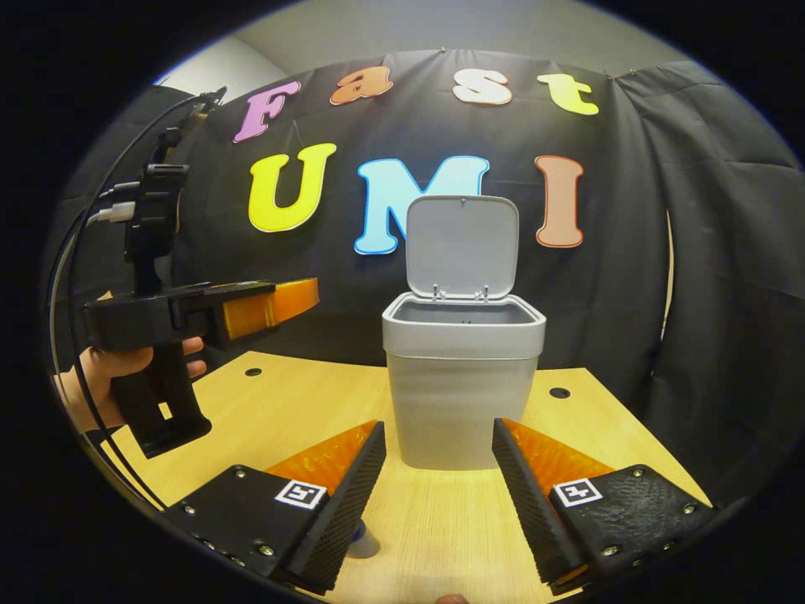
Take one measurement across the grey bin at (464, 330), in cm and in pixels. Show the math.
True span: about 17.2 cm
Opposite edges: (382, 332), (543, 332)
Span in pixels = 543 - 382 = 161 px
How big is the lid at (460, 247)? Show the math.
True span: about 19.2 cm
Opposite edges: (406, 247), (516, 247)
Span in pixels = 516 - 406 = 110 px
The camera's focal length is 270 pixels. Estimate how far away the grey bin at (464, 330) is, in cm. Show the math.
Distance = focal length * true span / span in pixels = 270 * 17.2 / 161 = 28.8 cm
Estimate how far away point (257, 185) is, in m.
0.585
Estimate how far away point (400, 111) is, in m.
0.569
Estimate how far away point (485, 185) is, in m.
0.612
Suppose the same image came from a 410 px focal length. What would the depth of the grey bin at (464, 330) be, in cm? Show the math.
Distance = focal length * true span / span in pixels = 410 * 17.2 / 161 = 43.8 cm
